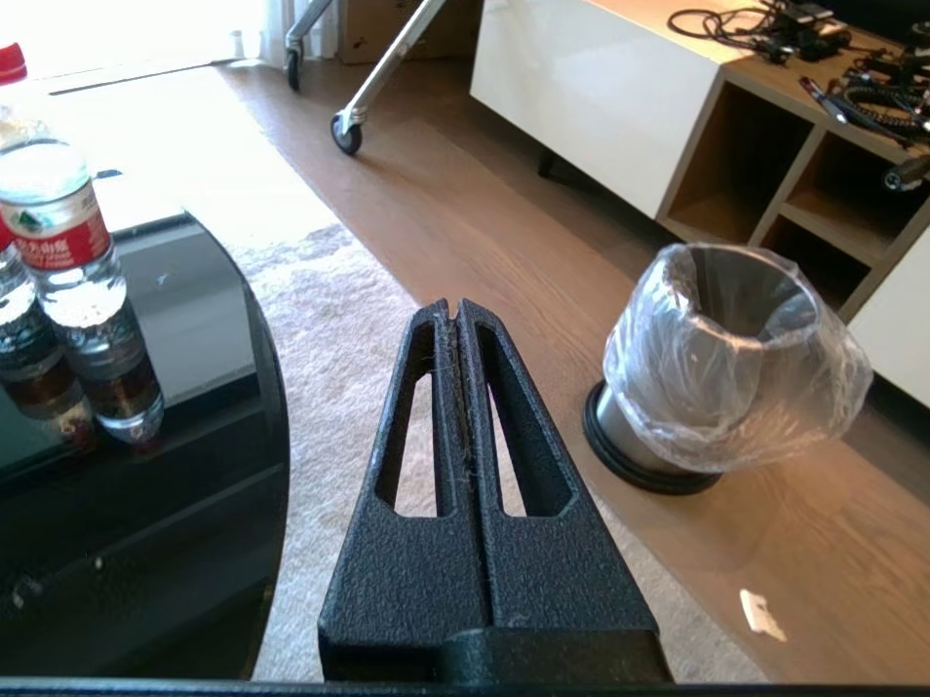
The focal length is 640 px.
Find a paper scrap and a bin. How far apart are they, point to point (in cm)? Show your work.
Paper scrap: pixel (760, 614), depth: about 83.4 cm
Bin: pixel (724, 370), depth: about 74.7 cm
Gap in the image plane: about 33.3 cm
Depth gap = 83.4 - 74.7 = 8.7 cm
Distance = sqrt(gap in the image plane^2 + depth gap^2) = sqrt(33.3^2 + 8.7^2) = 34.4 cm
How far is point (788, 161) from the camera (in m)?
1.26
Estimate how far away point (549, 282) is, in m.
1.28
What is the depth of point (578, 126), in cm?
133.1
